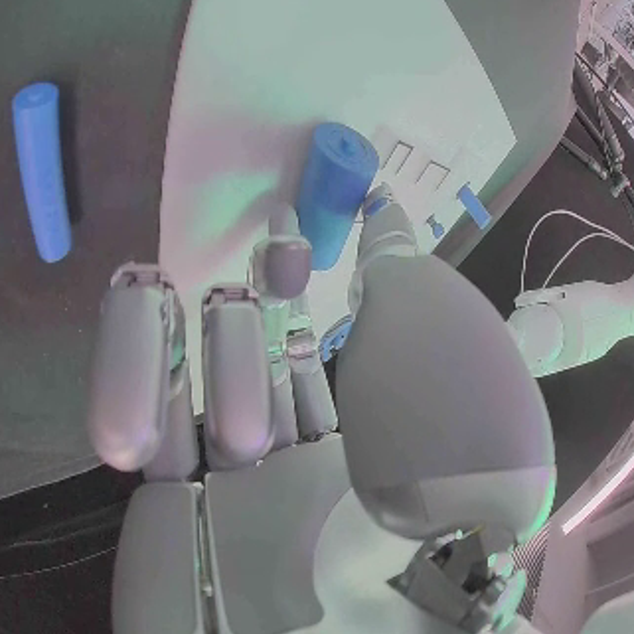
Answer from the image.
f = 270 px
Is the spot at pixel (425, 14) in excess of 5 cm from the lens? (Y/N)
Y

